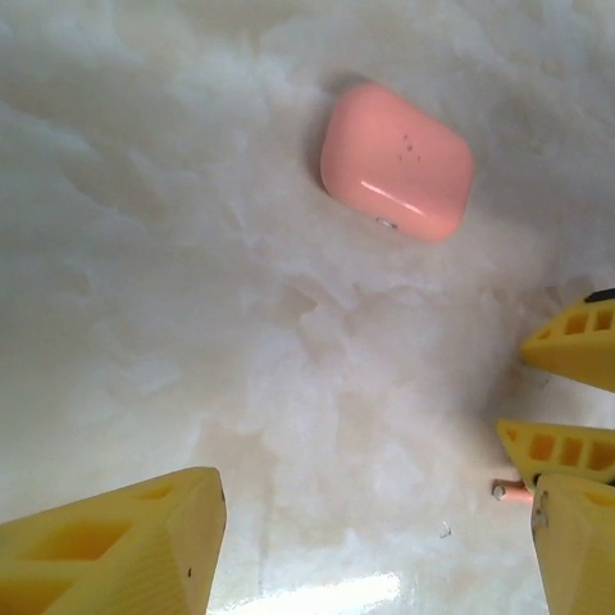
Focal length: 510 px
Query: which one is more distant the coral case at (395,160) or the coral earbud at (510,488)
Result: My answer is the coral earbud.
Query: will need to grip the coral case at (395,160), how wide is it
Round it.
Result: The coral case at (395,160): about 6 centimeters.
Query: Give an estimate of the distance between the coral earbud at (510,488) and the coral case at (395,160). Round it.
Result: Best guess: 14 centimeters.
